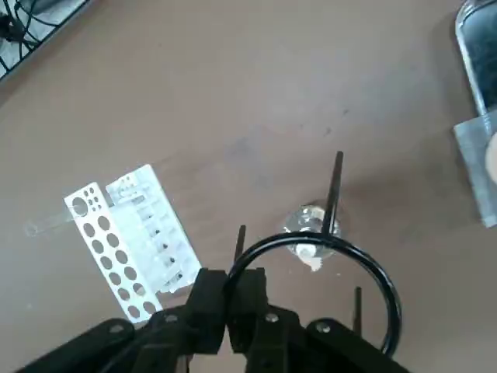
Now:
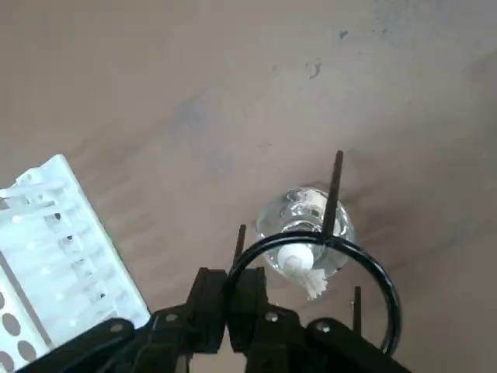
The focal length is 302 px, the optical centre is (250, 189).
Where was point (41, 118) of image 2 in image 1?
[136, 139]
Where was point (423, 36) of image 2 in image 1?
[395, 120]
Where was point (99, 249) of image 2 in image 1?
[172, 230]
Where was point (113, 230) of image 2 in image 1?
[183, 218]
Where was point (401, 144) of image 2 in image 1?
[376, 183]
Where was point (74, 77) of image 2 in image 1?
[163, 114]
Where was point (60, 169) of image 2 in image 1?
[148, 174]
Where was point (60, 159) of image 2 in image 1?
[148, 168]
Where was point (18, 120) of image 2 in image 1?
[119, 138]
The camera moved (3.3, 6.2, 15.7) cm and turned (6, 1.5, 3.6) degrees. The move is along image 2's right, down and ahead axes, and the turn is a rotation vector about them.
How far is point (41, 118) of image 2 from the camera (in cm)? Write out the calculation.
In image 1: (136, 139)
Lens distortion: small
Corrected for the turn = (136, 139) rotated by (-6, -1.5, -3.6) degrees = (126, 178)
Disparity in x = 126 - 41 = 85 px
Pixels from centre = 126 - 250 = -124 px
Depth = (focal length · move right - pixels from centre · move ahead) / disparity = (302 · 3.3 - (-124) · 15.7) / 85 = (996.6 - (-1946.8)) / 85 = 2943.4 / 85 = 34.6 cm
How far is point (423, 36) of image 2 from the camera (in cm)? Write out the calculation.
In image 1: (395, 120)
Lens distortion: small
Corrected for the turn = (395, 120) rotated by (-6, -1.5, -3.6) degrees = (379, 145)
Disparity in y = 145 - 36 = 109 px
Pixels from centre = 145 - 189 = -44 px
Depth = (focal length · move down - pixels from centre · move ahead) / disparity = (302 · 6.2 - (-44) · 15.7) / 109 = (1872.4 - (-690.8)) / 109 = 2563.2 / 109 = 23.5 cm
